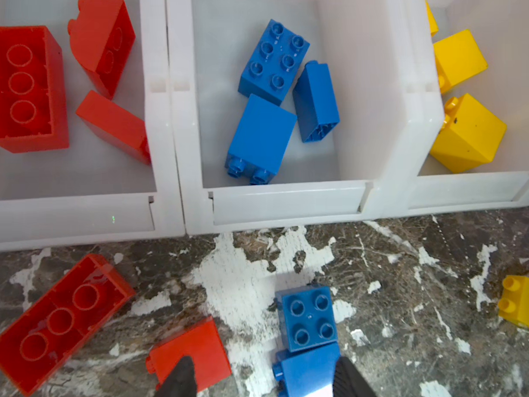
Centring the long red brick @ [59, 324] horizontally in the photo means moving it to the right.
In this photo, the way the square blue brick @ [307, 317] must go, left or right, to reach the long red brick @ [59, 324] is left.
